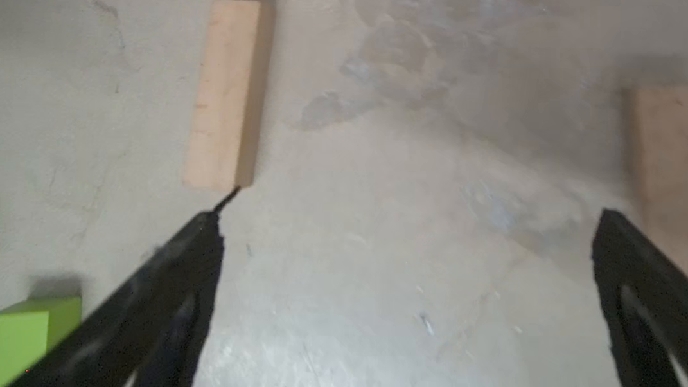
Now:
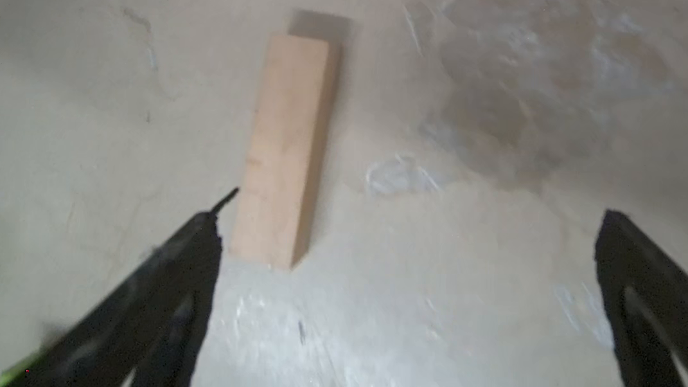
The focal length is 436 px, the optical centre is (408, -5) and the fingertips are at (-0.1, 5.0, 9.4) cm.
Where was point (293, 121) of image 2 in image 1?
[233, 68]
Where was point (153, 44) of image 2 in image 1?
[120, 27]
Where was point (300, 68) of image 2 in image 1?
[237, 24]
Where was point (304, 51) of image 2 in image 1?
[240, 11]
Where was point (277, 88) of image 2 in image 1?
[218, 43]
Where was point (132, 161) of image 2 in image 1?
[104, 127]
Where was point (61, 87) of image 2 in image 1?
[43, 73]
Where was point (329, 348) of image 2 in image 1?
[272, 263]
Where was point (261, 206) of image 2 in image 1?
[207, 142]
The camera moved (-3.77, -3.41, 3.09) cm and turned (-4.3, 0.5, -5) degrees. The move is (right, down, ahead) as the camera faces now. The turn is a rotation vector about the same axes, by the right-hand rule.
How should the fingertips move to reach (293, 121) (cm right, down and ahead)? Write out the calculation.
Match in image 1: (233, 68)
Lens distortion: small
With the camera's turn undone = (233, 68) rotated by (4.3, -0.5, 5) degrees = (226, 19)
Shift in y = 19 - 121 = -102 px
Pixels from centre = 19 - (-5) = 24 px
Depth = (focal length × move down - pixels from centre × move ahead) / shift = (436 × (-3.41) - 24 × 3.09) / (-102) = (-1486.76 - 74.16) / (-102) = -1560.92 / (-102) = 15.3 cm
Right of the camera ≈ -4.0 cm
Down from the camera ≈ 4.1 cm
Offset = (right, down, depth) - fingertips = (-4.0, 4.1, 15.3) - (-0.1, 5.0, 9.4) = (-3.9, -0.9, 5.9) cm
Between the fingers? no
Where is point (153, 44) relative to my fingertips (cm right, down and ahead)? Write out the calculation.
Match in image 1: (120, 27)
Lens distortion: small
With the camera's turn undone = (120, 27) rotated by (4.3, -0.5, 5) degrees = (114, -31)
Shift in y = -31 - 44 = -75 px
Pixels from centre = -31 - (-5) = -26 px
Depth = (focal length × move down - pixels from centre × move ahead) / shift = (436 × (-3.41) - (-26) × 3.09) / (-75) = (-1486.76 - (-80.34)) / (-75) = -1406.42 / (-75) = 18.8 cm
Right of the camera ≈ -11.0 cm
Down from the camera ≈ 1.9 cm
Offset = (right, down, depth) - fingertips = (-11.0, 1.9, 18.8) - (-0.1, 5.0, 9.4) = (-10.9, -3.1, 9.4) cm
Between the fingers? no
